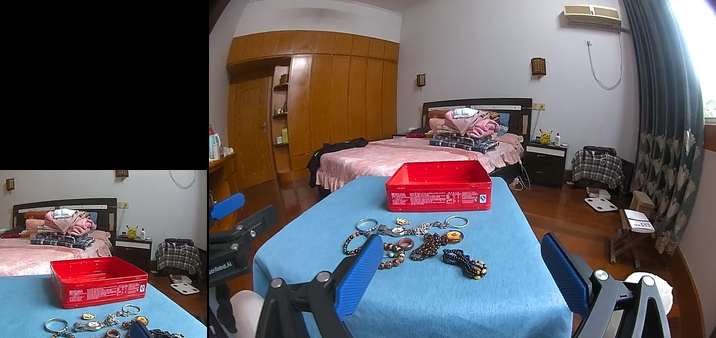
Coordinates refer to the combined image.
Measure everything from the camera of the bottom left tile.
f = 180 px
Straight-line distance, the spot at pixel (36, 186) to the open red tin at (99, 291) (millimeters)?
3078 millimeters.
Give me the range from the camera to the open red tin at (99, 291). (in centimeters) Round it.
44 centimeters.
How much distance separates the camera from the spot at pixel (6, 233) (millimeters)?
2623 millimeters.
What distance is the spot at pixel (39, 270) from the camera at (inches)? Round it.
39 inches.
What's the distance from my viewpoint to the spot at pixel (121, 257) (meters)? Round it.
2.38 meters.
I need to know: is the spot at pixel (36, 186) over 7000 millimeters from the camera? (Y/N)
N.
